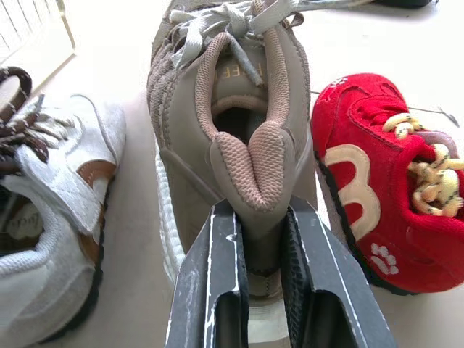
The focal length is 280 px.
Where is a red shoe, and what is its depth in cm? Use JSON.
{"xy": [392, 173], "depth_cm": 13.2}
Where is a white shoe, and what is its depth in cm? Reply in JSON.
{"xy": [52, 202], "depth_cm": 12.2}
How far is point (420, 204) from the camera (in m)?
0.12
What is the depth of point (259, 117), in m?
0.11
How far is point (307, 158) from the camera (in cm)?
10.1
